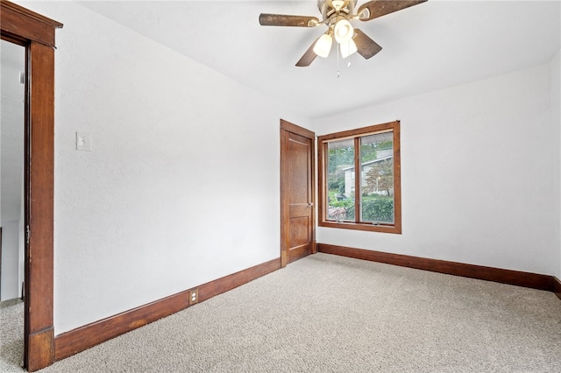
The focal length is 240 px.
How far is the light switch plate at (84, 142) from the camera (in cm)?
175.6
